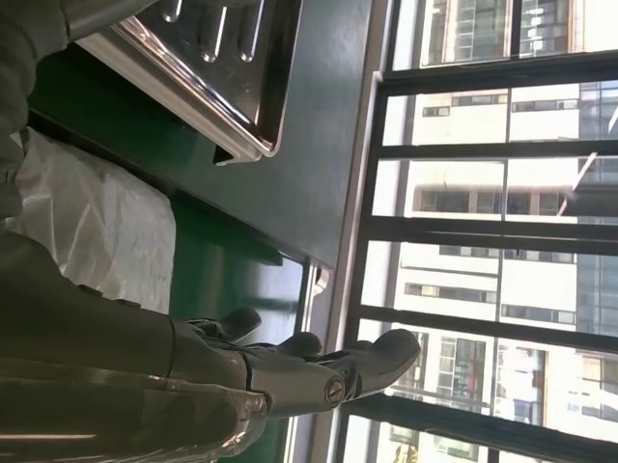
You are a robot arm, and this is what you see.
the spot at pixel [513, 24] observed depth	9.6 feet
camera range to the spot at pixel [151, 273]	1.1 feet
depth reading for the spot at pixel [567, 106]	8.8 feet
